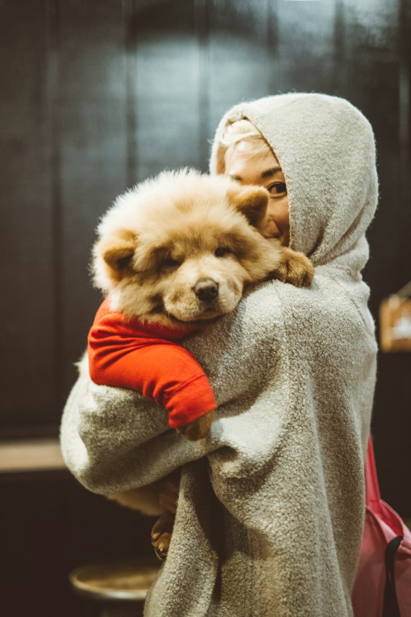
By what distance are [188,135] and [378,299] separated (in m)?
1.39

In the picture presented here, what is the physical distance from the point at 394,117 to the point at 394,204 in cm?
48

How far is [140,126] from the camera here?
2.98m

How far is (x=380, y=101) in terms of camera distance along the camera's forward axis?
313cm

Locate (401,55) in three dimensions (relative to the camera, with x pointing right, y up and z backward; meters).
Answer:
(1.09, 1.40, -3.12)

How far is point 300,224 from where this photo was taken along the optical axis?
1212mm

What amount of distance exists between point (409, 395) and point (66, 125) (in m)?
2.38

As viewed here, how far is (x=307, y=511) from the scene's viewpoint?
0.99 metres

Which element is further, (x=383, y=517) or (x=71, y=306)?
(x=71, y=306)

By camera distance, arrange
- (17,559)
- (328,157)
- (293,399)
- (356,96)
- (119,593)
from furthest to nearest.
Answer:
1. (356,96)
2. (17,559)
3. (119,593)
4. (328,157)
5. (293,399)

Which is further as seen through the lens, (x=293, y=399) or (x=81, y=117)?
(x=81, y=117)

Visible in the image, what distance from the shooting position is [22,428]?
9.50 ft

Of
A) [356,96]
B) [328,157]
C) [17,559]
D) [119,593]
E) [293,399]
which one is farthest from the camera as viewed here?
[356,96]

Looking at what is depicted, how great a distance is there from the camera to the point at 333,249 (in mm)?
1256

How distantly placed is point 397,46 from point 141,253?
2690 mm

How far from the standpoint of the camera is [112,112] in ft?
9.67

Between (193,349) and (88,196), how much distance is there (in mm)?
2082

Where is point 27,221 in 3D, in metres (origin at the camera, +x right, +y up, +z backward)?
(-0.92, 0.45, -2.90)

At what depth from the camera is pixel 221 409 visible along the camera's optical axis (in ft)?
3.46

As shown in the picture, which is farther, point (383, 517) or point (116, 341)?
point (383, 517)

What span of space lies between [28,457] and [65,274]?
930 millimetres

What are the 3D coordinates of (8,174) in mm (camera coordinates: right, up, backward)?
(-1007, 680, -2873)

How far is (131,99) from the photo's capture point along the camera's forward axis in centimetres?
296
